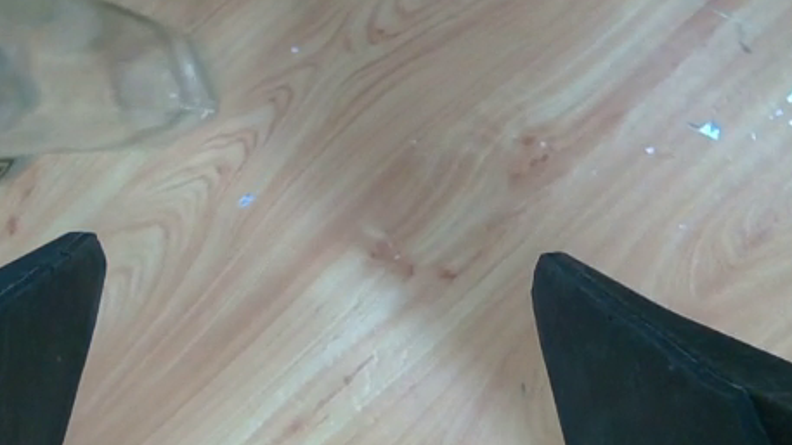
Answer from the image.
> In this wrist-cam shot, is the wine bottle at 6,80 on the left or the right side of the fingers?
left
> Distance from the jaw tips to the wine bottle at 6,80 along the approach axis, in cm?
7.8 cm
